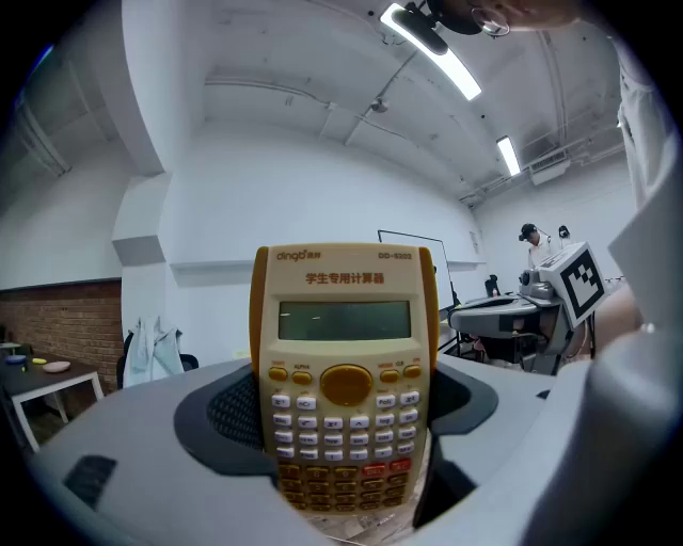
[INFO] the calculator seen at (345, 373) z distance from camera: 0.063 m
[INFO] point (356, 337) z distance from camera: 0.069 m
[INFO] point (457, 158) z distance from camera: 2.201 m
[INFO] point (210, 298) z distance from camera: 1.009 m
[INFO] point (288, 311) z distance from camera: 0.070 m
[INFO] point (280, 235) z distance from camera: 1.207 m
